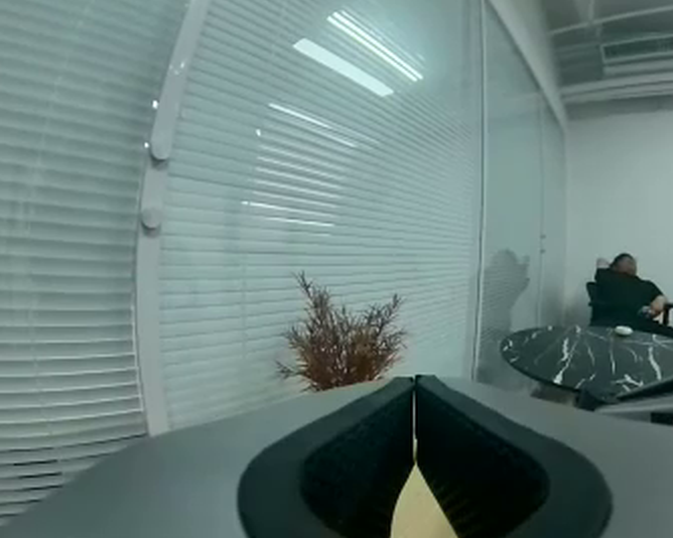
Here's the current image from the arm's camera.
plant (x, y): (343, 343)
